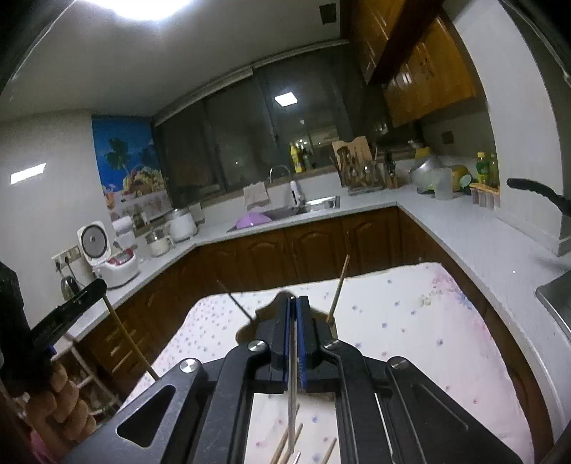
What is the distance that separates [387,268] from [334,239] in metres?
0.40

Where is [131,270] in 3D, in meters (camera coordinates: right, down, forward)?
(-0.966, 0.152, 1.088)

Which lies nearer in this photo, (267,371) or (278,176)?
(267,371)

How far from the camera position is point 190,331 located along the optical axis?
58.6 centimetres

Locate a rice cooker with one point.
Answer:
[111, 257]

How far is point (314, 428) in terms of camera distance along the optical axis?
0.832ft

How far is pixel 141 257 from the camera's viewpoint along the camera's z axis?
1575 mm

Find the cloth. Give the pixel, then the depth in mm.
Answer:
[410, 321], 403 mm

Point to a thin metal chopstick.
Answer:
(293, 393)

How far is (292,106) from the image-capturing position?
5.652 ft

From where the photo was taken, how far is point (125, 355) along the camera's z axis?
80.7 cm

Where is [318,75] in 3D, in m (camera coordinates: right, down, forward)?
(0.267, -1.543, 1.554)

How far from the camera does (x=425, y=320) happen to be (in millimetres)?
385

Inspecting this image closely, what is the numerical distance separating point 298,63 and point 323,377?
2284mm

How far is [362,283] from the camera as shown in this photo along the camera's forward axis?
58.5cm

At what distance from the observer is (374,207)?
1.21 m

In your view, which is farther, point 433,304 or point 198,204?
point 198,204

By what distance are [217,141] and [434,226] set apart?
6.793ft

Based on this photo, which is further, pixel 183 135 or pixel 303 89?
pixel 183 135

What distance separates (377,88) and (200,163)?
1915 millimetres
